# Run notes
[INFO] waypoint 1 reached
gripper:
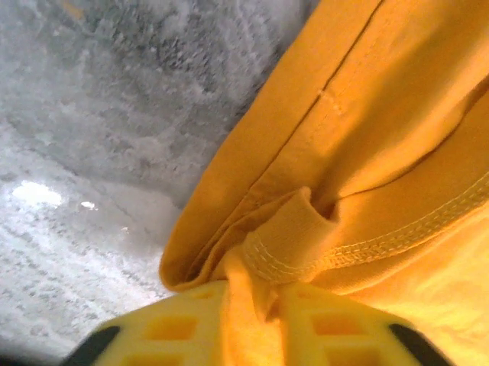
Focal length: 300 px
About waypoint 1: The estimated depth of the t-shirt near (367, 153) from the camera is 8.5cm.
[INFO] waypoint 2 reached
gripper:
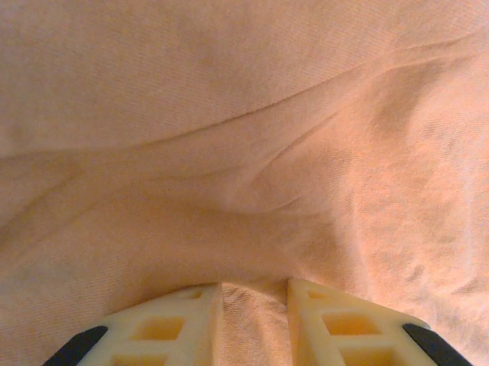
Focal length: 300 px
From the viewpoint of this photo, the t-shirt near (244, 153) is 8.2cm away.
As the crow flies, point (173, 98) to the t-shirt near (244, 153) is 2.3cm.
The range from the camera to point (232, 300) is 9.5cm.
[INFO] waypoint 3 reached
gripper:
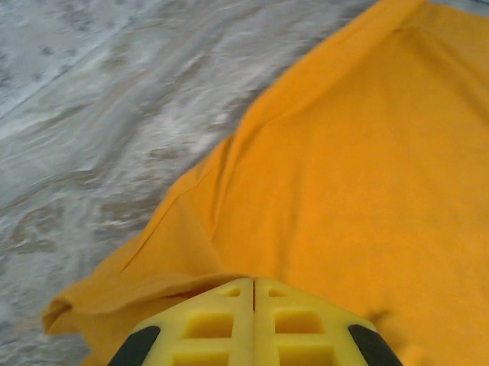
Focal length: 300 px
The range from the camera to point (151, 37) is 37.3cm.
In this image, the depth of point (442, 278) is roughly 21.9cm.
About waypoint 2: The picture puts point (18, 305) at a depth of 7.5cm.
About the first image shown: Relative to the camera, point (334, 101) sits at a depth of 8.3cm.
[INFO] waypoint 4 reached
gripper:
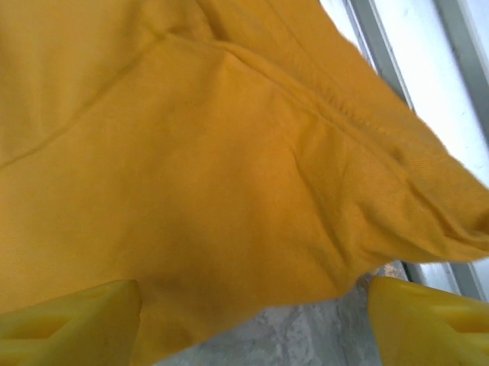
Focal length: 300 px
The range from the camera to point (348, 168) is 10.4cm.
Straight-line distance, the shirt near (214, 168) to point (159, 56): 4.7cm.
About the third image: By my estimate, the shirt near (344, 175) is 26.1cm from the camera.
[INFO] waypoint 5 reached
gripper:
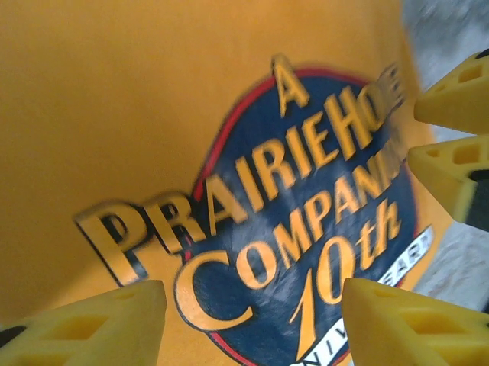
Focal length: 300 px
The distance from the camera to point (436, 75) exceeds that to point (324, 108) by 12.1cm.
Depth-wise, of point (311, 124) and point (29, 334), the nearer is point (29, 334).
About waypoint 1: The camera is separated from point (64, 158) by 7.9cm.
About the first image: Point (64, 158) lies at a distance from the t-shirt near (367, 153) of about 8.3cm.
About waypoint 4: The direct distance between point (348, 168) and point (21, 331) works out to 10.1cm.
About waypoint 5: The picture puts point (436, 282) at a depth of 28.6cm.
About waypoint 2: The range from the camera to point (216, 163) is 8.2cm.
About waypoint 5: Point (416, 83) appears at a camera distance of 20.4cm.
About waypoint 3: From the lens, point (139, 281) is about 21.4cm away.
